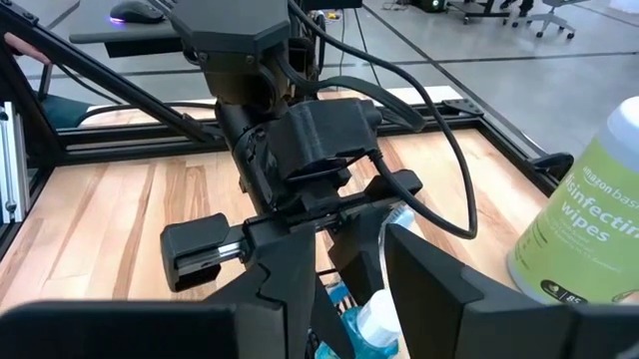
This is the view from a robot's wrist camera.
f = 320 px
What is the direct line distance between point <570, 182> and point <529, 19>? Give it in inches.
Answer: 201.3 inches
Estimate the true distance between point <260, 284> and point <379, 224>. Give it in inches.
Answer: 6.4 inches
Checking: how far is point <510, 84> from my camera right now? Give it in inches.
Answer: 115.0 inches
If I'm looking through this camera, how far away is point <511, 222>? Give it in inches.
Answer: 17.8 inches
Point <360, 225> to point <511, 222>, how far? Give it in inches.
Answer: 13.5 inches
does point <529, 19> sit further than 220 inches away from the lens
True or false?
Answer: false
